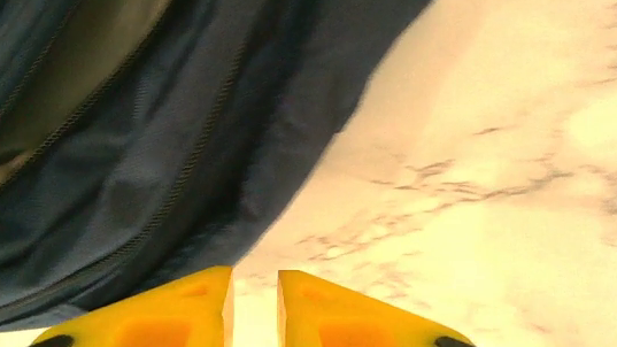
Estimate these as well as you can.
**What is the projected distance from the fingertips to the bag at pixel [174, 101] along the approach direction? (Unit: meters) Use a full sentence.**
The axial distance from the jaws to the bag at pixel [174, 101] is 0.042 m.

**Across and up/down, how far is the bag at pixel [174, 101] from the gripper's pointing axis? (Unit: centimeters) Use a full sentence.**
To line the gripper up with the bag at pixel [174, 101] in its own frame, it should move 2.2 cm left and 2.5 cm up.

